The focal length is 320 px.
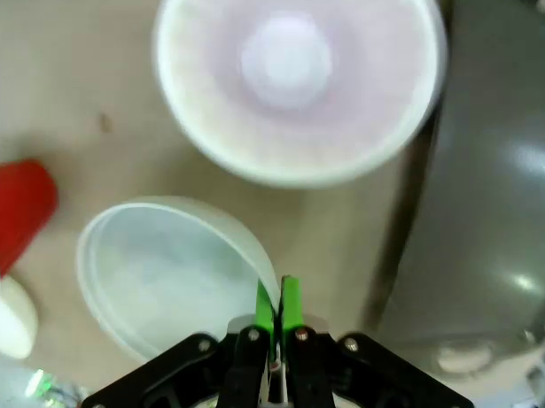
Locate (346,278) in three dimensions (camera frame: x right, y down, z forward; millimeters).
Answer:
(63, 64, 264)

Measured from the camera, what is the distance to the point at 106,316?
0.522 feet

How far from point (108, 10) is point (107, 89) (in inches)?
2.38

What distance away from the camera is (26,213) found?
0.181 m

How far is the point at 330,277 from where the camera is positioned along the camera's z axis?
0.263m

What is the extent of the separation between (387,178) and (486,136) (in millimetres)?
92

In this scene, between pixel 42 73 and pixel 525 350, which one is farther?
pixel 525 350

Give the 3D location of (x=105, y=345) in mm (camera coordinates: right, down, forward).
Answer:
(-188, 158, 300)

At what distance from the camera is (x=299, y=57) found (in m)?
0.195

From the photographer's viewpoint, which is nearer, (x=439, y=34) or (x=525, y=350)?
(x=439, y=34)

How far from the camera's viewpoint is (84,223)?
24.2 cm

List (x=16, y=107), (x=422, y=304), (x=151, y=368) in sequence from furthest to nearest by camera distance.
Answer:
(x=422, y=304) → (x=16, y=107) → (x=151, y=368)

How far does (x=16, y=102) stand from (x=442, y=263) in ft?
1.306

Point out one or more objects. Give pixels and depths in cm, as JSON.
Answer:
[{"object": "red cup", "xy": [17, 204], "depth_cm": 17.2}, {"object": "pale grey bowl", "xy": [164, 274], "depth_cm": 16.8}]

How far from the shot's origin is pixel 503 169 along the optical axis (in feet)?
0.728

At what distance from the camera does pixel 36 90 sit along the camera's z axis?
0.196m

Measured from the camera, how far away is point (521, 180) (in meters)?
0.226

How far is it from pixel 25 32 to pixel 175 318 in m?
0.253
